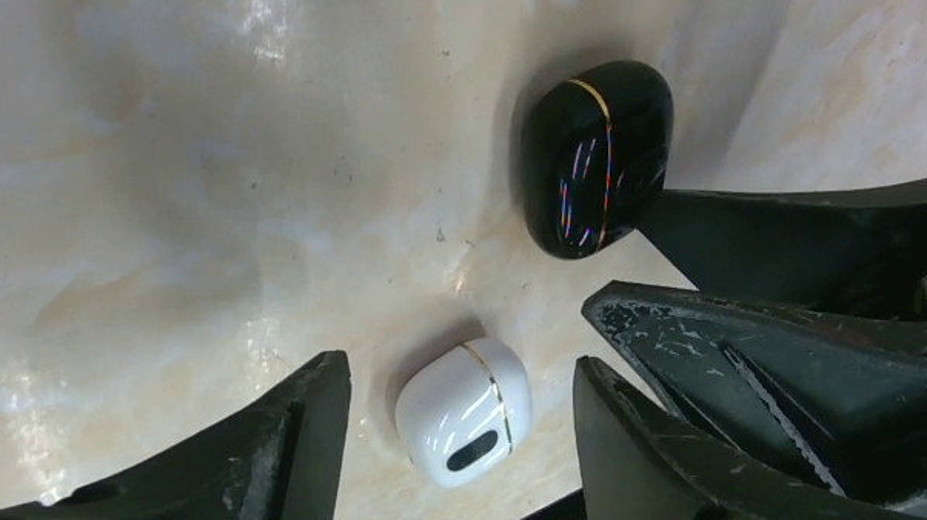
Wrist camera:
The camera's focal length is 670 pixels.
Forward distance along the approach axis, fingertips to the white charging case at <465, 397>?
About 20 mm.
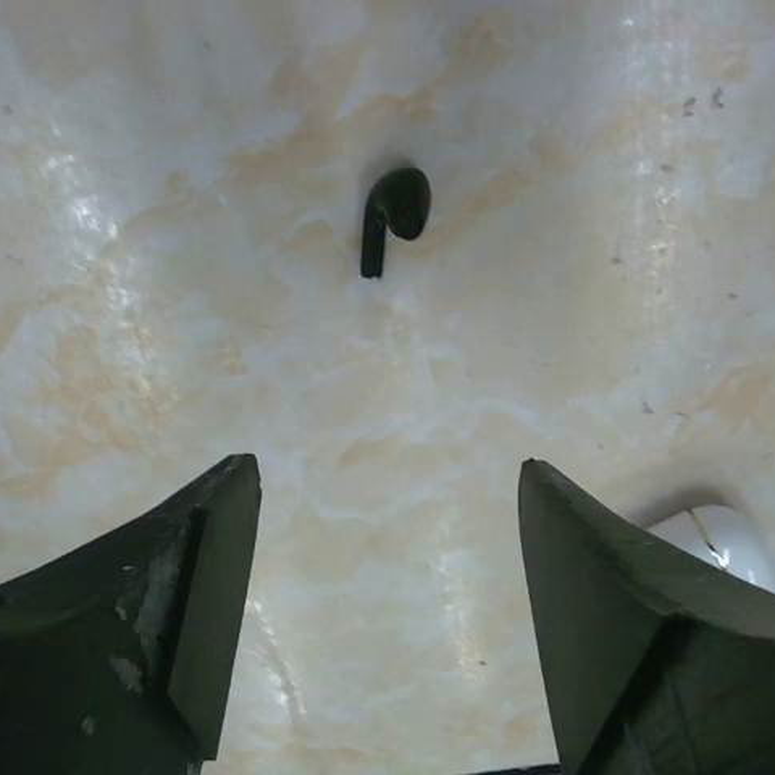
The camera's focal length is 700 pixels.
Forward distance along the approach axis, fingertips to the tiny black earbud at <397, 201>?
About 66 mm.
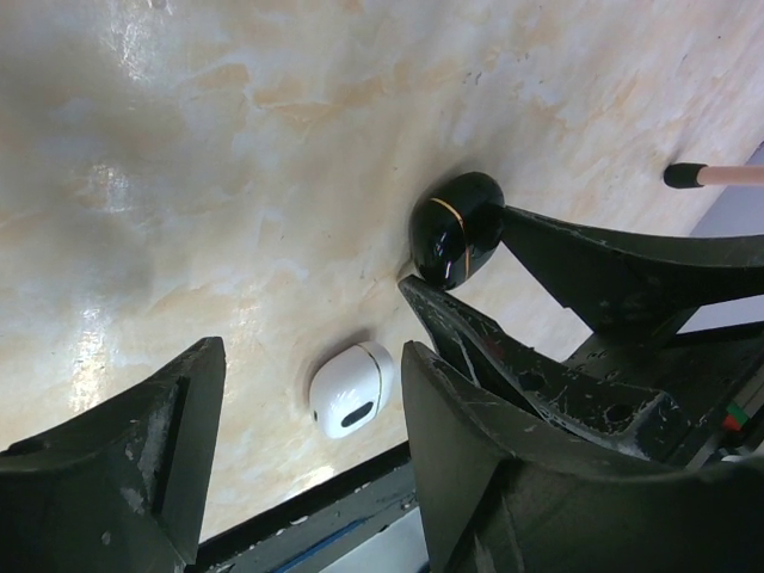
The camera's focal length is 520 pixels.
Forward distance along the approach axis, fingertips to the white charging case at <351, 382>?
About 37 mm.
